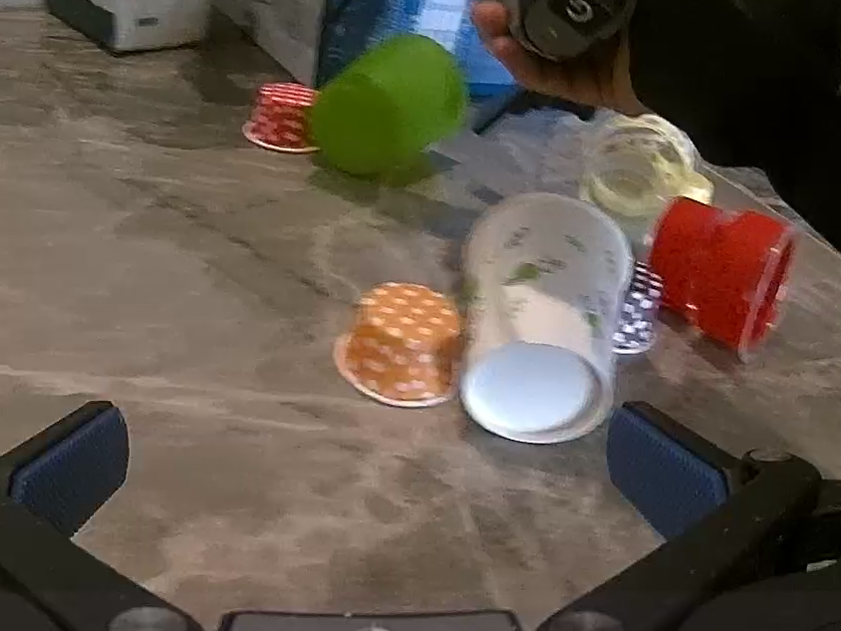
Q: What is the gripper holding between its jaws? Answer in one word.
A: Nothing
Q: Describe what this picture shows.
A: A robot gripper is over a marbled brown surface scattered with colourful cups and polka-dot paper baking cups, while a person's hand holds a dark object in the background.
Q: 10 centimetres wide hole, the white leaf-print paper cup located at (540,323) pass or not
Answer in JSON.
A: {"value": true}
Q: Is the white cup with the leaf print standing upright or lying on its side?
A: The white leaf-print cup is lying on its side.
